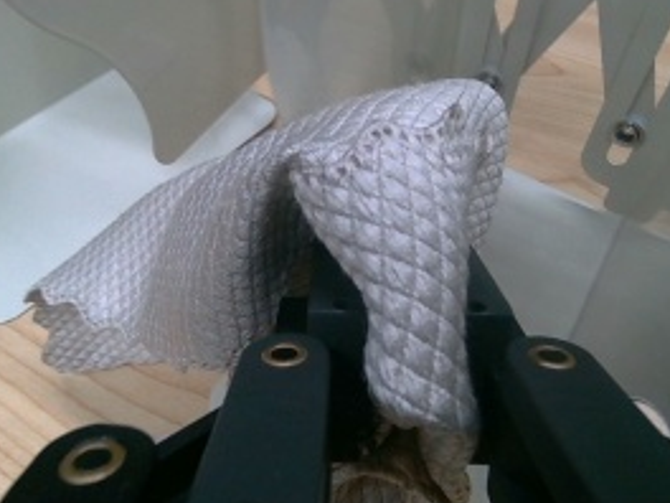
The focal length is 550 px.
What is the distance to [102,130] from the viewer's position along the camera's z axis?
0.236 metres

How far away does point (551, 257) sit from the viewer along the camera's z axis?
0.191 metres

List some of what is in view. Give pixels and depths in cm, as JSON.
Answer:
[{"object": "pale quilted cloth", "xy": [364, 240], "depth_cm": 7.9}]

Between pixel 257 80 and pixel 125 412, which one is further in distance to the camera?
pixel 257 80

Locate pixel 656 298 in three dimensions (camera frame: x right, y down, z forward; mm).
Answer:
(107, 16, 181)

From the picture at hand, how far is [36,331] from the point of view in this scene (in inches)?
7.23

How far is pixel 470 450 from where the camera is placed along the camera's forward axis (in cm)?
7.9

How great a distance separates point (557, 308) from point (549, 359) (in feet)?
0.372

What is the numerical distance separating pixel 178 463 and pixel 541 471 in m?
0.042

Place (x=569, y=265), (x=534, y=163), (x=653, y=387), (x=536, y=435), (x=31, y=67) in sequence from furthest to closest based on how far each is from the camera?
(x=31, y=67)
(x=534, y=163)
(x=569, y=265)
(x=653, y=387)
(x=536, y=435)

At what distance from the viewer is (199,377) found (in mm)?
172

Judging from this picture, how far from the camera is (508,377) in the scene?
0.234 ft

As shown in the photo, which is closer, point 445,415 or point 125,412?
point 445,415

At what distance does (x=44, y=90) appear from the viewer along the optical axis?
0.801ft

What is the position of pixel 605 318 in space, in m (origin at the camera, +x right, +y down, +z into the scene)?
(0.088, 0.022, 0.177)

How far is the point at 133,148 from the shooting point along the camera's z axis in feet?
0.753

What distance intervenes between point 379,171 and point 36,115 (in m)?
0.220

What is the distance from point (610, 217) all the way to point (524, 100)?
6.7 cm
